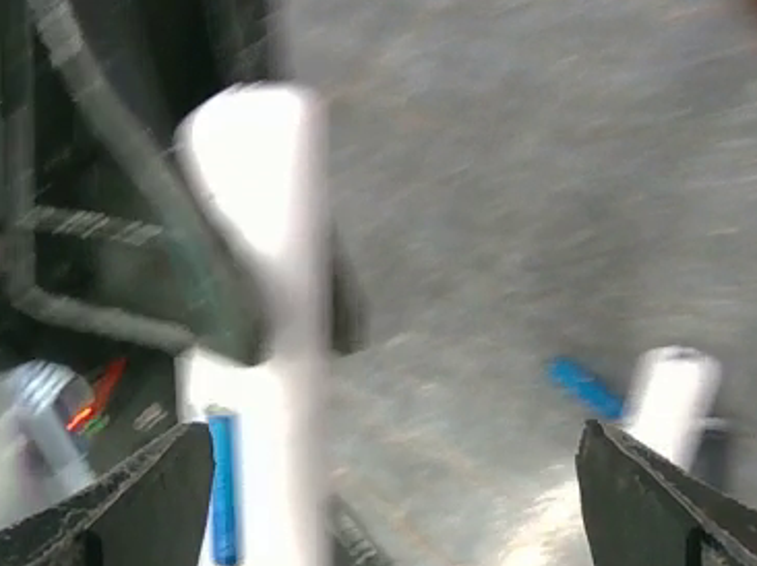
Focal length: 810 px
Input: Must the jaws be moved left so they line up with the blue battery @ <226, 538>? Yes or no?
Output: Yes.
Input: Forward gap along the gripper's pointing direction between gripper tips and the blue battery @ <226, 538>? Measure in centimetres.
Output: 1.0 cm ahead.
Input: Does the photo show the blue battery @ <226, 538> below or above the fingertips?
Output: The blue battery @ <226, 538> appears below the fingertips in the photo.
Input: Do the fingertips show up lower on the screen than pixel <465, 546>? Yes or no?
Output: No.
